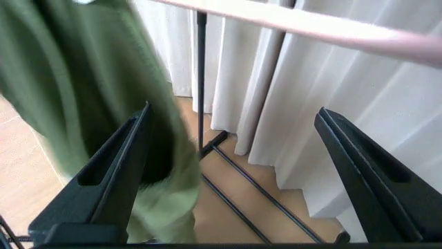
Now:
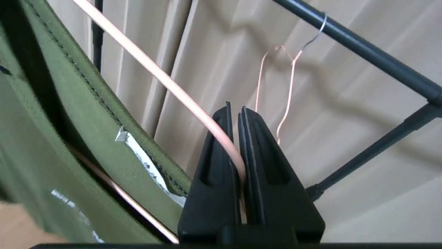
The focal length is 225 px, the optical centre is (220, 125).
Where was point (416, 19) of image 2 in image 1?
out of view
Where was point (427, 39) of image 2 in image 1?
out of view
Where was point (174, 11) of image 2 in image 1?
out of view
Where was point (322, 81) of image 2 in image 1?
out of view
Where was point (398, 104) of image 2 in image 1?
out of view
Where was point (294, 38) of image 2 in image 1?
out of view
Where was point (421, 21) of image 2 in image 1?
out of view
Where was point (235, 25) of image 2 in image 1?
out of view
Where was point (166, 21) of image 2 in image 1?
out of view
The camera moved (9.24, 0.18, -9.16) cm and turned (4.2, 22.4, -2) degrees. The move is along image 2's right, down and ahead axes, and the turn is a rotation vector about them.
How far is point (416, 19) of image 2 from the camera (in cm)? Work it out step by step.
Same point in image 1: out of view, so can't triangulate
Depth by eye: about 43.2 cm
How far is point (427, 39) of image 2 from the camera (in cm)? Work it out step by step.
Same point in image 1: out of view, so can't triangulate
Depth by eye: about 43.7 cm
